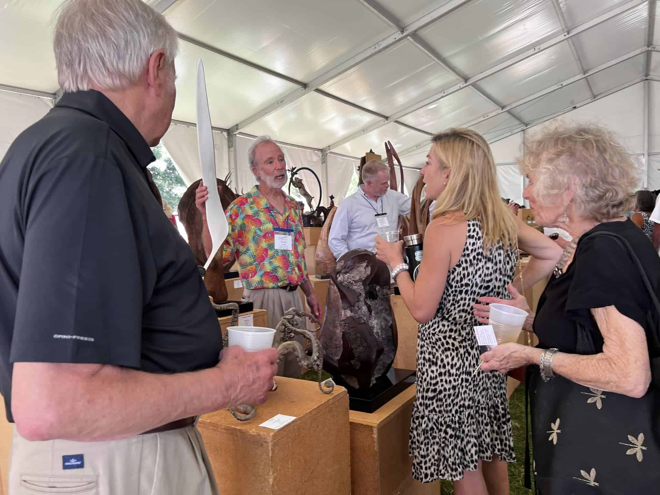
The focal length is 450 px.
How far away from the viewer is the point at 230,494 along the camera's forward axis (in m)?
1.19

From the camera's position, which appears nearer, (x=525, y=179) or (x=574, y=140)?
(x=574, y=140)

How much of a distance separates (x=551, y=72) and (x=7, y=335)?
1175 cm

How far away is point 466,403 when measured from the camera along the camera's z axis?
1.55 meters

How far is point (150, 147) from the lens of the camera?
2.89 feet

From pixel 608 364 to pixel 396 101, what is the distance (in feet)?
27.3

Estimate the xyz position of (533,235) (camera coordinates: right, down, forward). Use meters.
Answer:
(0.80, -0.05, 1.78)

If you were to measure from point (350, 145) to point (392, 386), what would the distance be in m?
8.84

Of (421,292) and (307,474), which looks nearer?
(307,474)

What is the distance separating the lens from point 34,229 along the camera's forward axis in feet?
1.97

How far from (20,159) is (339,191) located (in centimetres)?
1039

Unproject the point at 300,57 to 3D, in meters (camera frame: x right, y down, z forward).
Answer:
(-0.40, -2.54, 6.06)

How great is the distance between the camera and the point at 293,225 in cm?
274

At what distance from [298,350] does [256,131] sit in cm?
696

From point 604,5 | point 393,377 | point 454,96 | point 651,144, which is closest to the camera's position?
point 393,377

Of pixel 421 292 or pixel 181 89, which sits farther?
pixel 181 89

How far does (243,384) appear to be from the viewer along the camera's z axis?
0.80 m

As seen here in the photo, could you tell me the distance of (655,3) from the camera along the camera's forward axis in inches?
327

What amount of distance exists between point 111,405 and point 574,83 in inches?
523

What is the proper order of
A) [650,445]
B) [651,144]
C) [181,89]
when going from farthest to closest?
[651,144]
[181,89]
[650,445]

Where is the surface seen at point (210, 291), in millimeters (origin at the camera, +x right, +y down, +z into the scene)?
(-671, 246, 2547)

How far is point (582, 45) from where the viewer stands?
9336 mm

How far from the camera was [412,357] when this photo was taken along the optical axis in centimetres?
293
